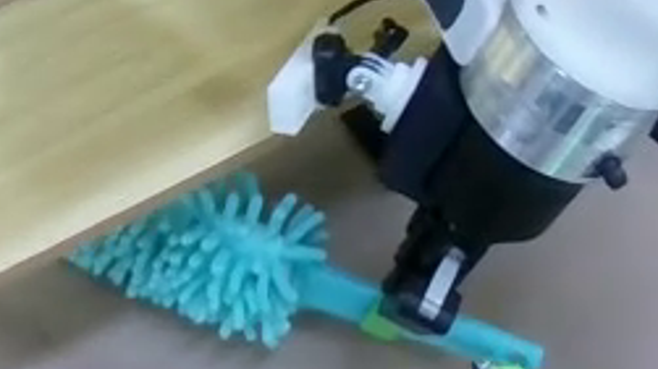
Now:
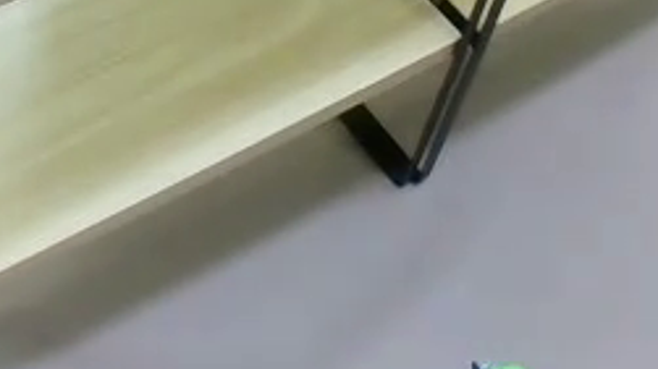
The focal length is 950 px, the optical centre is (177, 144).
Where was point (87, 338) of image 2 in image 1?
[88, 339]
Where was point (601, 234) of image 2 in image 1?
[602, 235]
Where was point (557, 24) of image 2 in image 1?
hidden
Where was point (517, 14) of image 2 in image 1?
hidden
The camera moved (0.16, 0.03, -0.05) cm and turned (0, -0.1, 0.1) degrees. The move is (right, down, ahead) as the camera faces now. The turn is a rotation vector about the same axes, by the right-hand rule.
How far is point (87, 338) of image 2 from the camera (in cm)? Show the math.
In image 1: (88, 339)
Lens distortion: small
Corrected for the turn = (88, 339) rotated by (0, 0.1, -0.1) degrees = (90, 339)
Shift in x = 90 − 87 = 3 px, too small to triangulate
Estimated depth ≈ 58.9 cm
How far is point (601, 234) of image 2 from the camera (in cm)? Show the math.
In image 1: (602, 235)
Lens distortion: too large to triangulate
Estimated depth ≈ 63.6 cm
